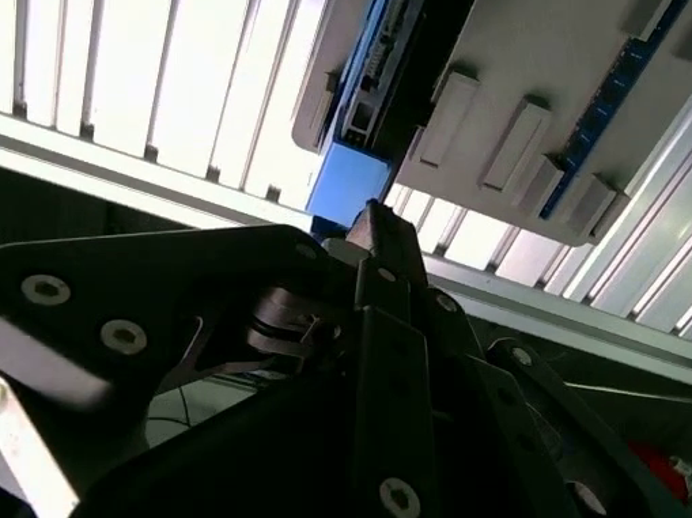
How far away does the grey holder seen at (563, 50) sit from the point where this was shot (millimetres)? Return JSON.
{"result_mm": 297}

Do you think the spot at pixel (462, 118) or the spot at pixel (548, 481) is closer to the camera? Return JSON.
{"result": "spot at pixel (548, 481)"}

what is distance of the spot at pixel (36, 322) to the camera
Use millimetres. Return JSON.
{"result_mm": 68}

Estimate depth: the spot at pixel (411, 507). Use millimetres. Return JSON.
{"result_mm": 64}

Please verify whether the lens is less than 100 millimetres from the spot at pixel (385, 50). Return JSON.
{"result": false}

